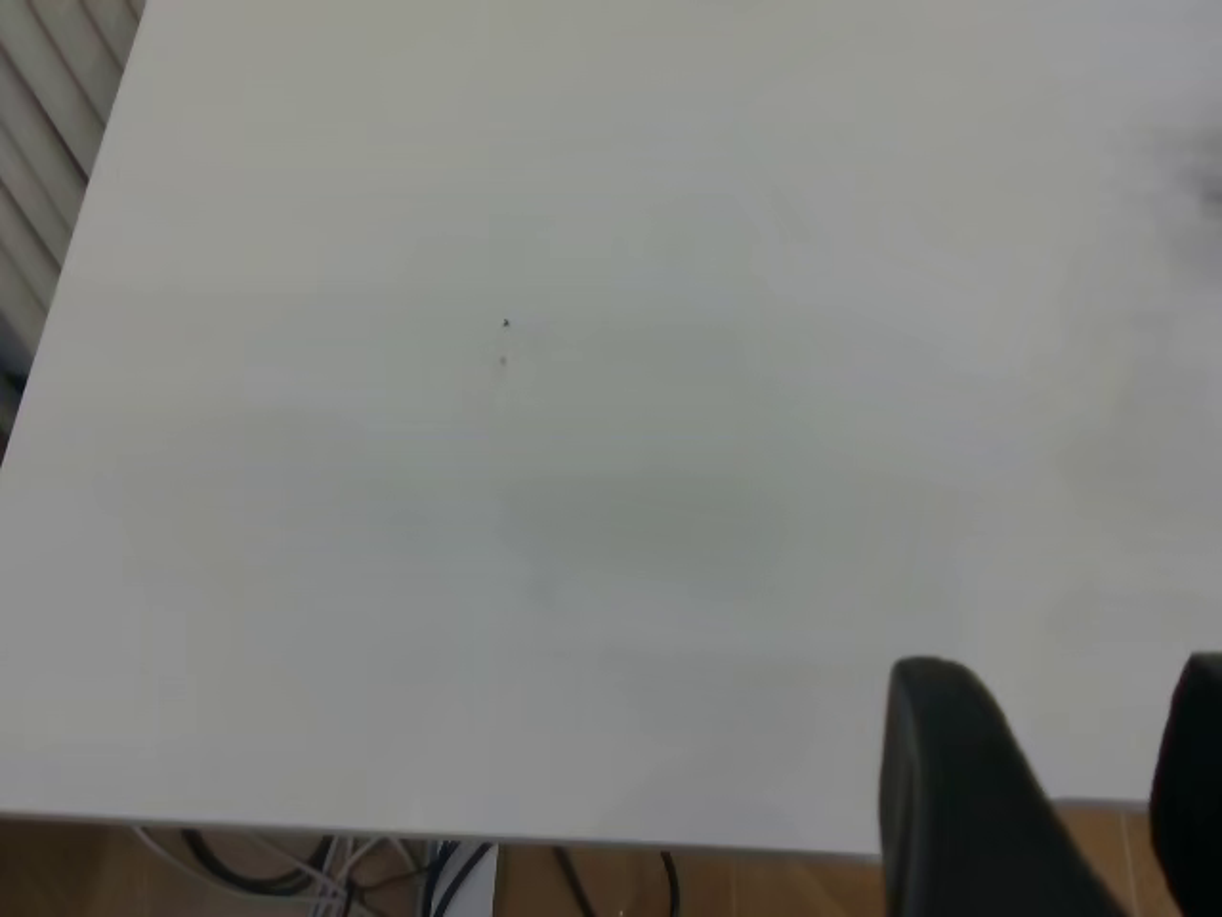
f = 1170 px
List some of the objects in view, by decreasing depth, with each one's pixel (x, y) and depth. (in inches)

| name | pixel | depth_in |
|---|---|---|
| black cable | [293, 881] | 57.7 |
| white radiator | [62, 62] | 28.4 |

